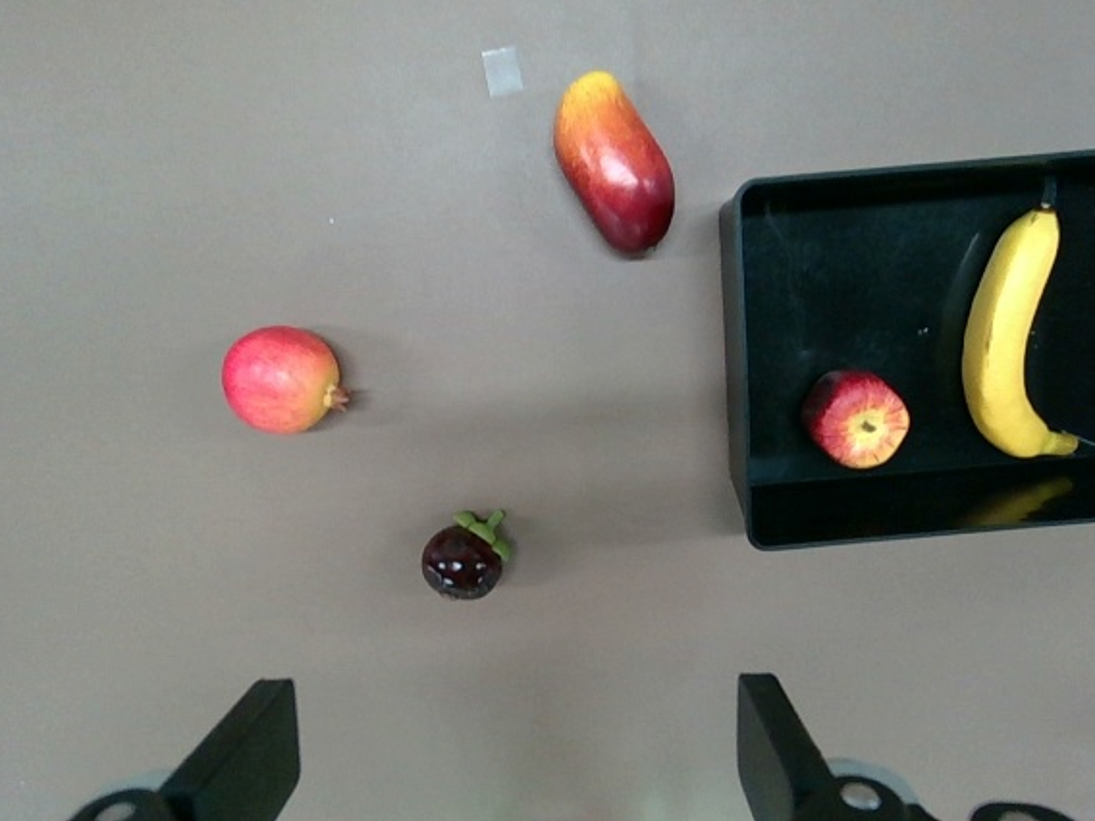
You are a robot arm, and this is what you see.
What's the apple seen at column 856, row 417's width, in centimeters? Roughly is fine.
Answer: 7 cm
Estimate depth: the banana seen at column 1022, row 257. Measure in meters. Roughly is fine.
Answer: 0.52 m
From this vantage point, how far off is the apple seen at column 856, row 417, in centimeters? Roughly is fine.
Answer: 52 cm
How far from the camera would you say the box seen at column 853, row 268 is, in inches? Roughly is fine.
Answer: 22 in
